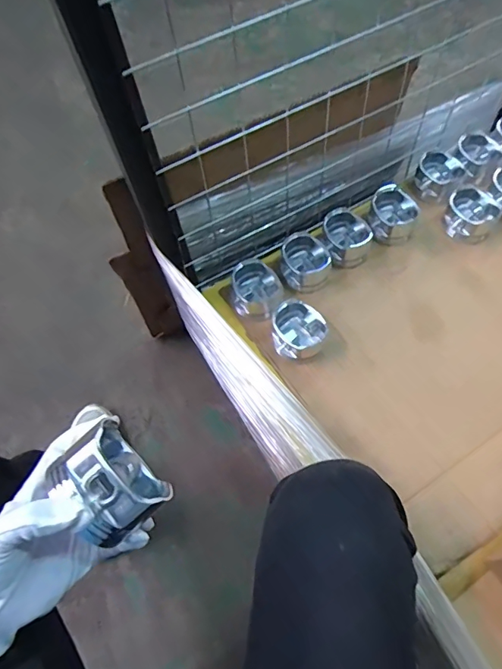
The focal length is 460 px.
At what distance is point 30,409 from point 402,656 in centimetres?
77.6

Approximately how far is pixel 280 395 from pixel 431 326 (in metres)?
0.26

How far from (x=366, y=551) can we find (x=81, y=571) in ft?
0.69

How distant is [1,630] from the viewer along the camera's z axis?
0.30m

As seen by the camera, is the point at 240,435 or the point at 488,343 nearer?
the point at 488,343

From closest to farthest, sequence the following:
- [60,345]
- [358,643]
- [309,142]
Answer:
[358,643], [309,142], [60,345]

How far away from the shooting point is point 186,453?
86.2 cm

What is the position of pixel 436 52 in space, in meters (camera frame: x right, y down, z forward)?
(0.245, -0.372, 0.609)

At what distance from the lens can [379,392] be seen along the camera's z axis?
24.37 inches

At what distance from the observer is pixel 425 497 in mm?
546

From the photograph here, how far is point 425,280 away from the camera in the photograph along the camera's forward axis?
2.288ft

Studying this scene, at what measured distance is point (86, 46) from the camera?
1.284ft

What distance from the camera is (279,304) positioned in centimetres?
64.1

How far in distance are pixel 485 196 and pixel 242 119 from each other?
1.371 ft

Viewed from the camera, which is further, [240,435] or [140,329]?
[140,329]

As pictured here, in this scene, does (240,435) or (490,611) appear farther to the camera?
(240,435)

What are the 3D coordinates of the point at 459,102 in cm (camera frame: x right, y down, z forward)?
(32.3, -36.1, 71.6)

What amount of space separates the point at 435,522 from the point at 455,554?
3.6 cm

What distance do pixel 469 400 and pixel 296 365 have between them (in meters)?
0.23

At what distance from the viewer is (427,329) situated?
2.163 ft

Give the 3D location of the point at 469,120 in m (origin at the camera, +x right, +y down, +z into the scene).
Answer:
(0.362, -0.354, 0.765)

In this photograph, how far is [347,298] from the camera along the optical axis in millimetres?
688

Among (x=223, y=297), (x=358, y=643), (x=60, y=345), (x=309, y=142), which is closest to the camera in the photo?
(x=358, y=643)
